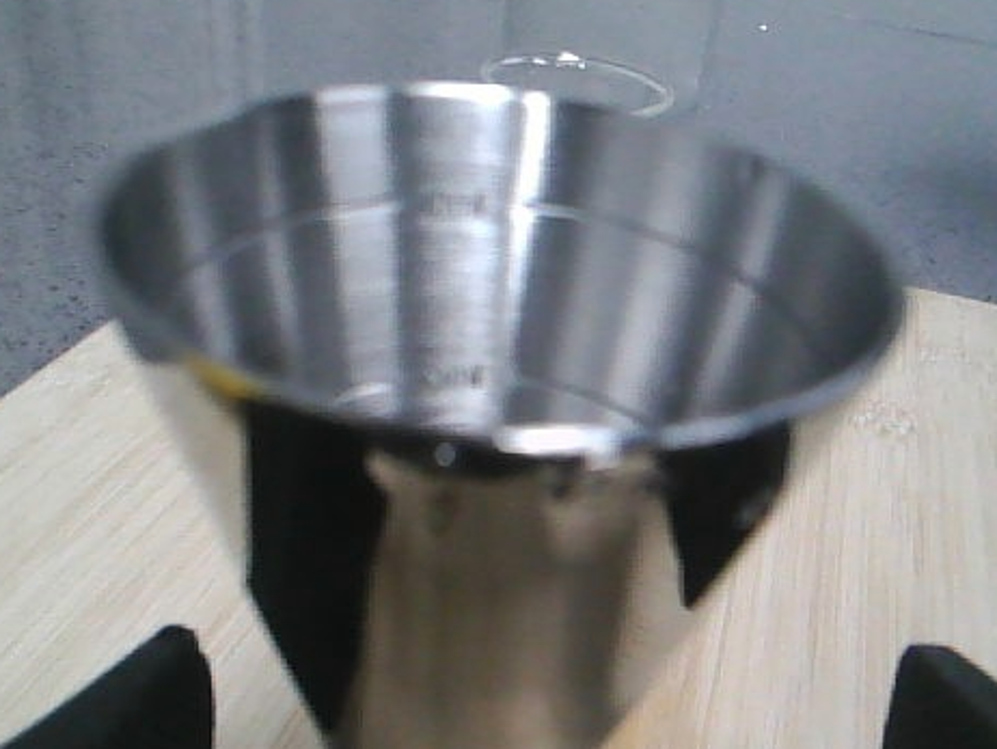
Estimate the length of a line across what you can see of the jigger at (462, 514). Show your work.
Physical size: about 4.9 cm
Edges: (248, 586), (856, 384)
Size in pixels = sqrt((856 - 248)^2 + (586 - 384)^2) = 641 px
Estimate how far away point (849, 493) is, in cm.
24.1
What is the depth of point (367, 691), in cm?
7.3
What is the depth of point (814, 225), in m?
0.099
